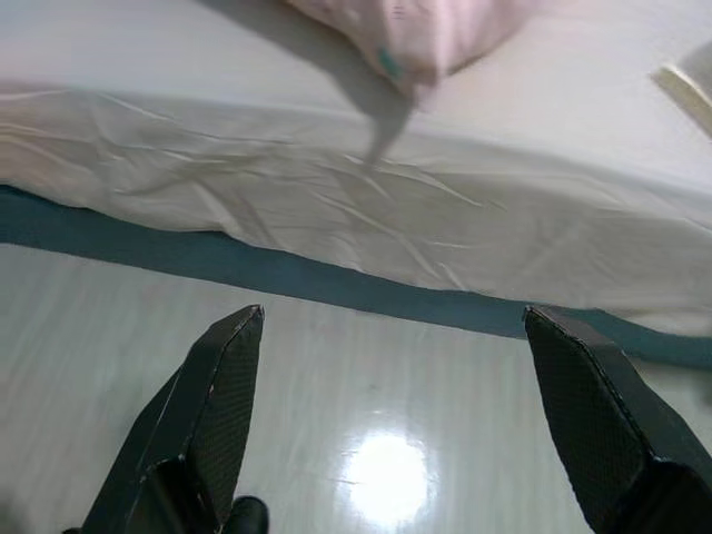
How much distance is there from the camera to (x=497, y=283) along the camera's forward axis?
24.18 inches

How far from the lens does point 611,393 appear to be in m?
0.07

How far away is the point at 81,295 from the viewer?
84.6cm

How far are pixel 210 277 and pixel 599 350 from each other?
82.9 cm

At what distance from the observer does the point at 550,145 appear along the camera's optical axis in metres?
0.45

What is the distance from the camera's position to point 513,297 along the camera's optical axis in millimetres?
637

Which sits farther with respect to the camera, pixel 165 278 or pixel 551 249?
pixel 165 278

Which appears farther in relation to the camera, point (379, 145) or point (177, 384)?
point (379, 145)

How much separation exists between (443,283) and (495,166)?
0.22m

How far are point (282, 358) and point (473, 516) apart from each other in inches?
15.90

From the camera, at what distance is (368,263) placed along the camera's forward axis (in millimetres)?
629

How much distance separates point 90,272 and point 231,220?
16.91 inches

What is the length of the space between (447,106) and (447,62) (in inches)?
3.41

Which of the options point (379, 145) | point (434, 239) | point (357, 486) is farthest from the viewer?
point (357, 486)

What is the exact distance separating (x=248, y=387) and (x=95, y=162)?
1.913 ft

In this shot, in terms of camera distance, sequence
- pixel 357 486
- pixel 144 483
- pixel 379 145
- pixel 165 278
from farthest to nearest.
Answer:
pixel 165 278 > pixel 357 486 > pixel 379 145 > pixel 144 483

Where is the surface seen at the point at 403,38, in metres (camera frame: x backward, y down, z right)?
(-0.372, -0.186, 0.044)

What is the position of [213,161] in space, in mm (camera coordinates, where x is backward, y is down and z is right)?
(-525, -117, -161)

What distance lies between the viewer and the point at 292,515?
0.69 m

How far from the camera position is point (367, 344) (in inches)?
32.54

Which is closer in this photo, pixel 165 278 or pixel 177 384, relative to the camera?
pixel 177 384

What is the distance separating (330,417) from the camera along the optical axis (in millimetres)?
756

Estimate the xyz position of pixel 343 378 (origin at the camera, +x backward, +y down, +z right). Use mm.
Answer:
(-789, 204, -14)
